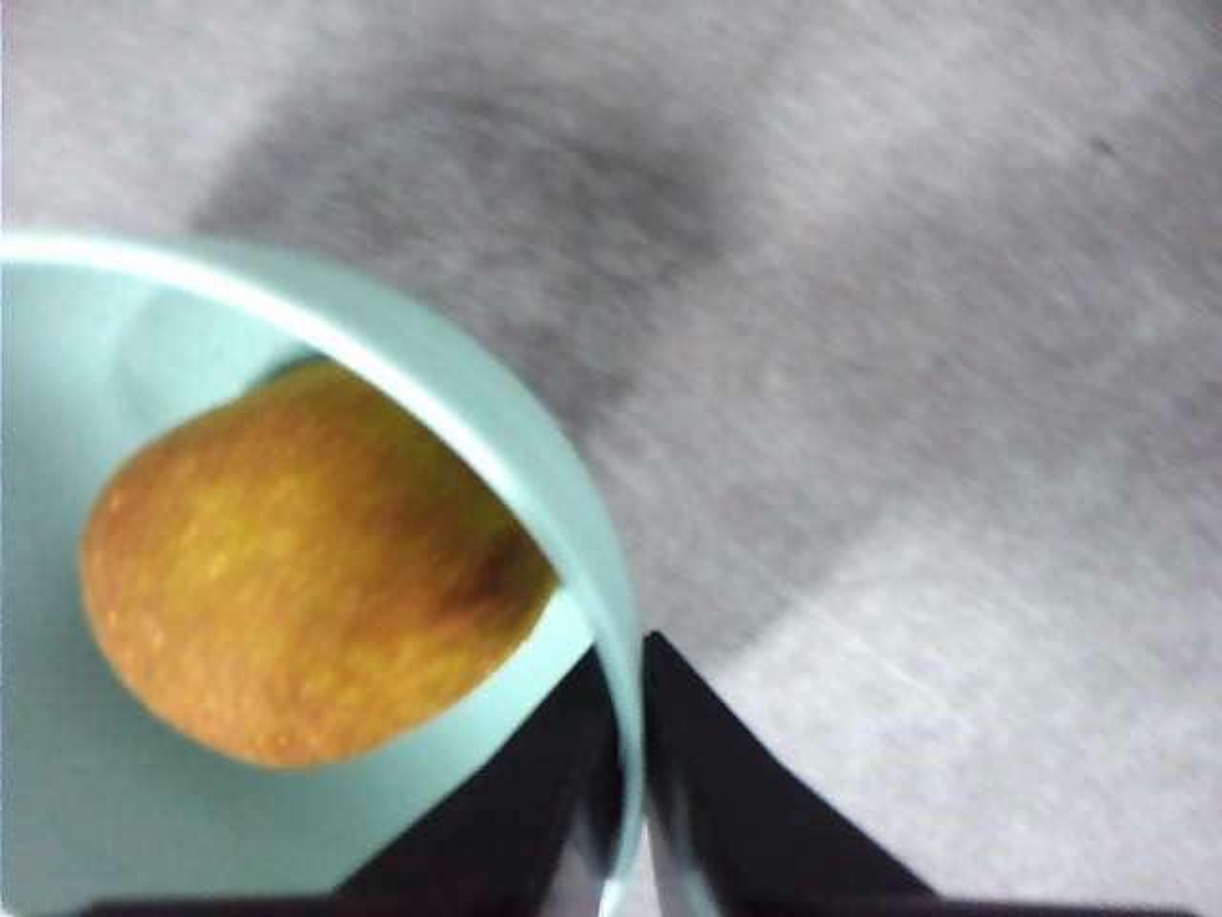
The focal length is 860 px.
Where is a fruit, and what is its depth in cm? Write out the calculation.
Pixel: (302, 574)
Opposite edges: (174, 431), (421, 719)
Size in pixels = √((421 - 174)² + (719 - 431)²) = 379 px
Actual size ≈ 5.3 cm
Depth = focal length · actual size / size in pixels = 860 · 5.3 / 379 = 12.0 cm
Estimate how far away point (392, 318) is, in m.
0.103
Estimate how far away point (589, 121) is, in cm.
12.6
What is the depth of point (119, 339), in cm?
13.5
